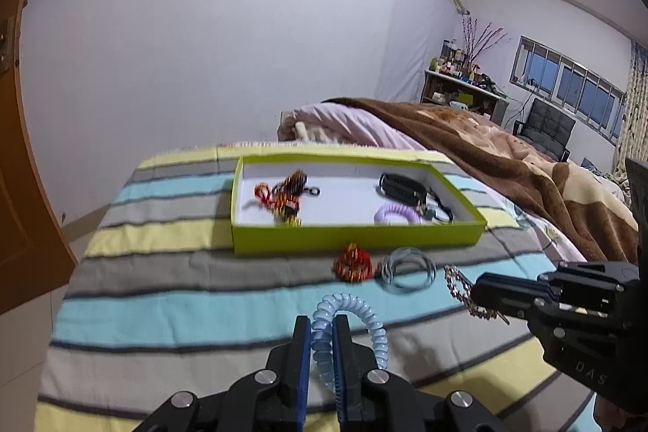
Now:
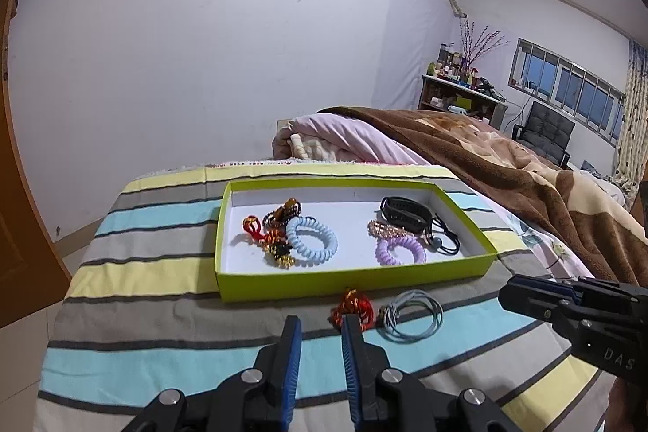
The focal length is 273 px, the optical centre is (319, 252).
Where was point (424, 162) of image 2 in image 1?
[422, 149]
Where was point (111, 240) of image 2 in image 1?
[129, 207]
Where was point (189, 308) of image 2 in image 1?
[204, 259]
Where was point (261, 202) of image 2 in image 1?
[270, 175]
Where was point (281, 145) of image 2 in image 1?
[286, 133]
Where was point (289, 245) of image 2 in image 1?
[296, 209]
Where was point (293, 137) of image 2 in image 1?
[298, 124]
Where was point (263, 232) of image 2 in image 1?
[272, 199]
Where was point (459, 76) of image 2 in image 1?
[461, 72]
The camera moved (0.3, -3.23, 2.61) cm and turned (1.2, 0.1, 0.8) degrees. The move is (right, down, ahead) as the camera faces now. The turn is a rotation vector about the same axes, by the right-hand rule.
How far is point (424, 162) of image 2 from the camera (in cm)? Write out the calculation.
Match in image 1: (422, 149)
Lens distortion: too large to triangulate
Depth ≈ 55.8 cm
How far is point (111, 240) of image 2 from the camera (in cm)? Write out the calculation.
Match in image 1: (129, 207)
Lens distortion: too large to triangulate
Depth ≈ 24.2 cm
